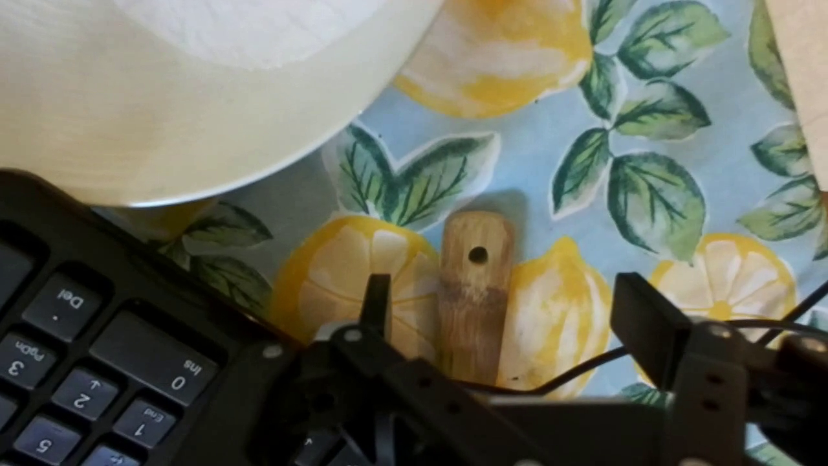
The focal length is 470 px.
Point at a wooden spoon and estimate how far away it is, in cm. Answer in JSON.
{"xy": [475, 291], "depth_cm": 18.1}
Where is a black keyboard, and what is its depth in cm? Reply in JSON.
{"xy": [116, 369], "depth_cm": 13.8}
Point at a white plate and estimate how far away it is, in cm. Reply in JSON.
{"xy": [258, 129], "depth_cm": 14.2}
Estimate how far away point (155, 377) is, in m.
0.140
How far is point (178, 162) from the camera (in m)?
0.141
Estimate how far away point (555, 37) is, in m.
0.163
